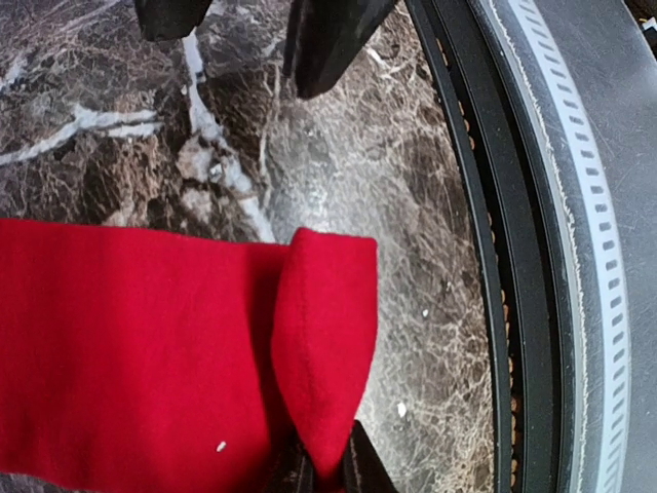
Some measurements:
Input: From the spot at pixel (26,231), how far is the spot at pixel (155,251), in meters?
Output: about 0.042 m
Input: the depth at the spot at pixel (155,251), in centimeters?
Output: about 9.0 cm
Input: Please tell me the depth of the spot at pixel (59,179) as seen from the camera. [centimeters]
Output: about 8.7 cm
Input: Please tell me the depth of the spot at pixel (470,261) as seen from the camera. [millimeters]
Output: about 125 mm
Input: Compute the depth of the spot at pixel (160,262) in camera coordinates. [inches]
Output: about 3.5 in
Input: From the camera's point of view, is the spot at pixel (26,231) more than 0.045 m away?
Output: yes
